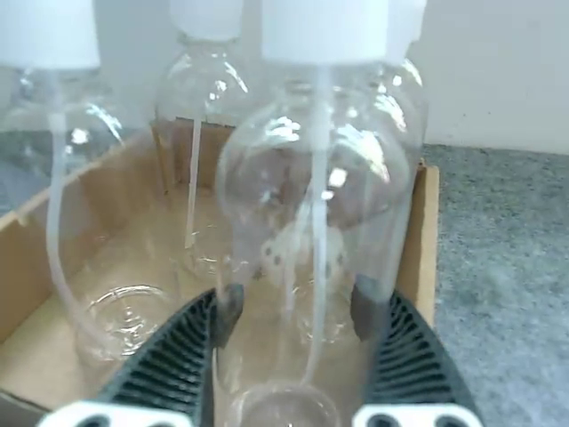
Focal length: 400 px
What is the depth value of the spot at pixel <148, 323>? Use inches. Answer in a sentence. The camera sees the spot at pixel <148, 323> at a depth of 6.5 in.
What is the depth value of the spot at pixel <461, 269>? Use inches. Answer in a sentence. The camera sees the spot at pixel <461, 269> at a depth of 7.8 in.
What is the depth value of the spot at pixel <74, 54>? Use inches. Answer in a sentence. The camera sees the spot at pixel <74, 54> at a depth of 3.8 in.
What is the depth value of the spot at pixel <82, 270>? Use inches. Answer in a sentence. The camera sees the spot at pixel <82, 270> at a depth of 7.4 in.
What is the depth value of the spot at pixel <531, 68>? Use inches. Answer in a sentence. The camera sees the spot at pixel <531, 68> at a depth of 10.6 in.
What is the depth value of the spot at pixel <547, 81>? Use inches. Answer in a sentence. The camera sees the spot at pixel <547, 81> at a depth of 10.8 in.
